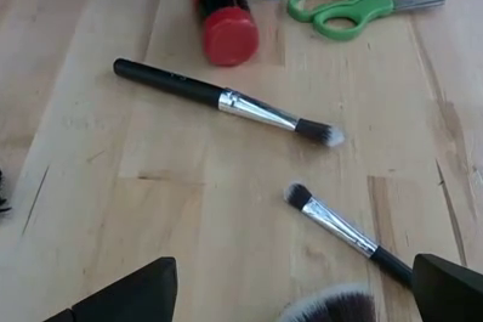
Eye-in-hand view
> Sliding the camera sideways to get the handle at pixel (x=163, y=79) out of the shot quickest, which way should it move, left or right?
right
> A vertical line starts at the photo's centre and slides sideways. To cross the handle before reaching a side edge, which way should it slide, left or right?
left
